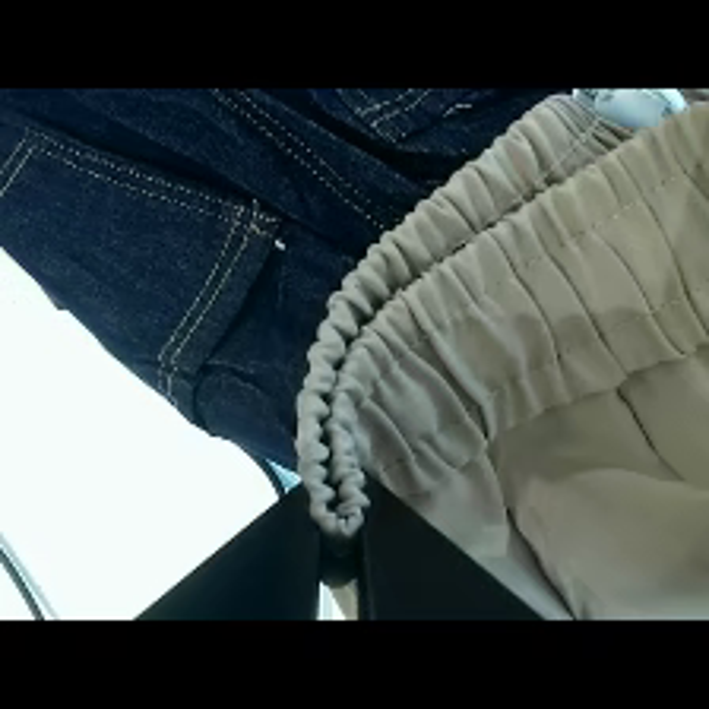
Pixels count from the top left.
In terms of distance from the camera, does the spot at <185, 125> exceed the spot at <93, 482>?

no

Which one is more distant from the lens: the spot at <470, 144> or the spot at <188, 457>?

the spot at <188, 457>

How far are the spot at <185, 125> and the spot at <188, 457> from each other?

146 mm

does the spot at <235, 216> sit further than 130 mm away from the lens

yes

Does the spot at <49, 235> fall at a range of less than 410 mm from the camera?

yes

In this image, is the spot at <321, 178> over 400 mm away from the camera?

no

